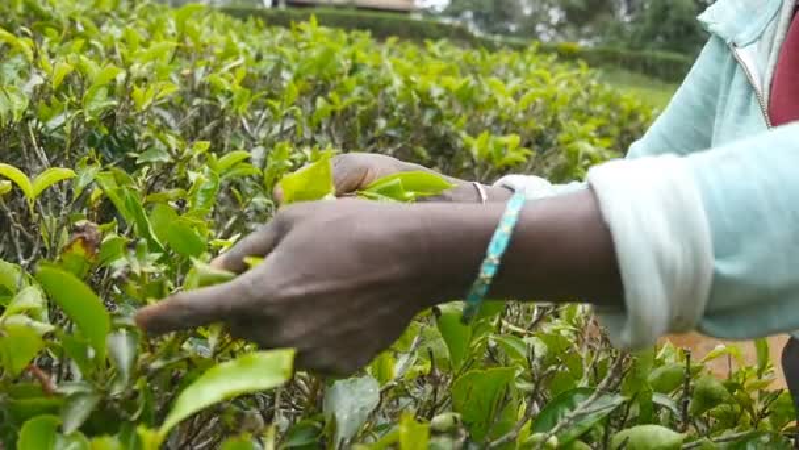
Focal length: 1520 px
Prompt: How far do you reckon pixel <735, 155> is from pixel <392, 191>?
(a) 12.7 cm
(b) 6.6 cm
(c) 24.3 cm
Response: (c) 24.3 cm

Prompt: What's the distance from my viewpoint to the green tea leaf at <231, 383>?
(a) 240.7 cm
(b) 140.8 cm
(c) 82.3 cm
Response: (c) 82.3 cm

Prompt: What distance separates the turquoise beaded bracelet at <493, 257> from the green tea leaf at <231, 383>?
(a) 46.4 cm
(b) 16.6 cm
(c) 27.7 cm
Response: (b) 16.6 cm

